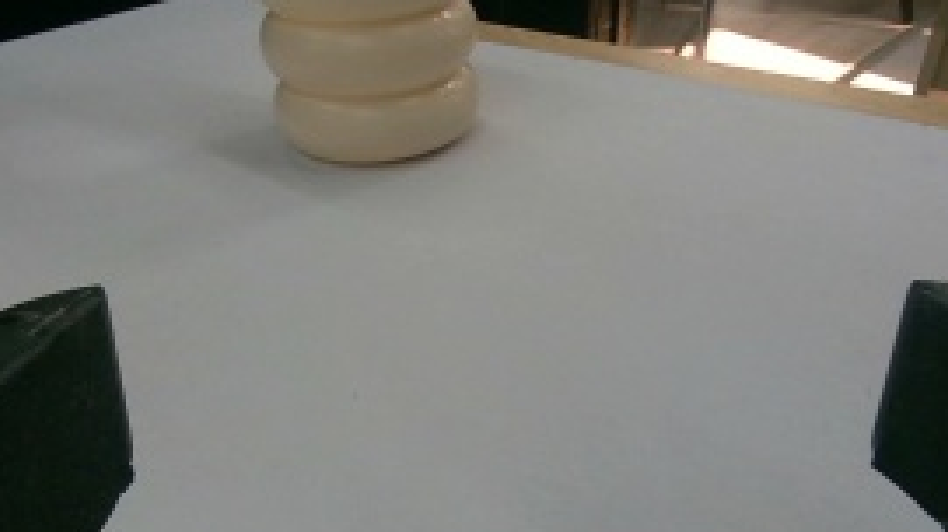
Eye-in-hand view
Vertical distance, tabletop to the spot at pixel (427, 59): 48 millimetres
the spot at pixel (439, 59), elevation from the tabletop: 47 millimetres
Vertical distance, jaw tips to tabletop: 77 millimetres
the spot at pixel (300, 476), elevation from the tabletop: 0 millimetres
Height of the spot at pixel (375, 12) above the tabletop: 70 millimetres
